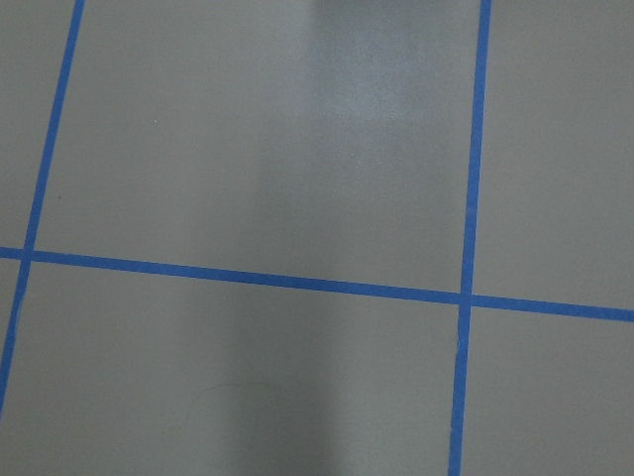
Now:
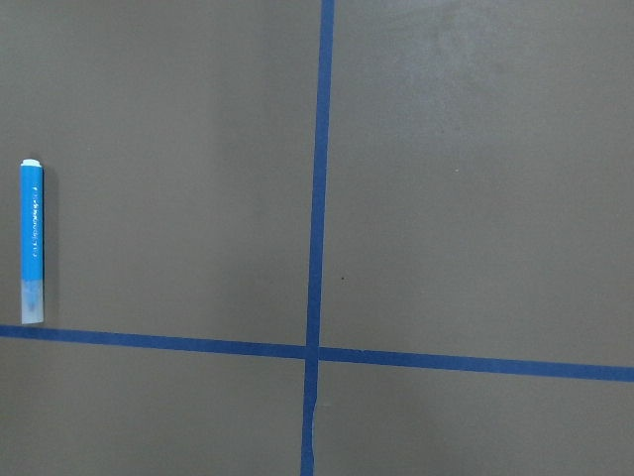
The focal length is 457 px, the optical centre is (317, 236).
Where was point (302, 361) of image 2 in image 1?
[18, 261]
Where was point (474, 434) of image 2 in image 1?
[140, 324]
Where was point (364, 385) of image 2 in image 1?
[63, 282]
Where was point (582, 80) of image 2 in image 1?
[250, 66]
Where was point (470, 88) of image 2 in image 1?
[172, 64]
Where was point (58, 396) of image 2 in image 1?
out of view
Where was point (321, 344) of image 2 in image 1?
[35, 248]
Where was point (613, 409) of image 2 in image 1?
[244, 306]
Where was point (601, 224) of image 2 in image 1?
[251, 168]
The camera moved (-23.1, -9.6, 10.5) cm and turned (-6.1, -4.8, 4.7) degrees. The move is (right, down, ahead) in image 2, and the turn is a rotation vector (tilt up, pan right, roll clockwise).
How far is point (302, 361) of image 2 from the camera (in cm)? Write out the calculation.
Match in image 1: (18, 261)
Lens distortion: small
Without the rotation = (18, 261) rotated by (6.1, 4.8, -4.7) degrees = (72, 234)
Disparity in x = 72 − 302 = -230 px
Pixels from centre = 72 − 317 = -245 px
Depth = (focal length × move right − pixels from centre × move ahead) / disparity = (457 × (-23.1) − (-245) × 10.5) / (-230) = (-10556.7 − (-2572.5)) / (-230) = -7984.2 / (-230) = 34.7 cm
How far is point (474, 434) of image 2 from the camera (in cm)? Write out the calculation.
Match in image 1: (140, 324)
Lens distortion: small
Without the rotation = (140, 324) rotated by (6.1, 4.8, -4.7) degrees = (191, 285)
Disparity in x = 191 − 474 = -283 px
Pixels from centre = 191 − 317 = -126 px
Depth = (focal length × move right − pixels from centre × move ahead) / disparity = (457 × (-23.1) − (-126) × 10.5) / (-283) = (-10556.7 − (-1323)) / (-283) = -9233.7 / (-283) = 32.6 cm
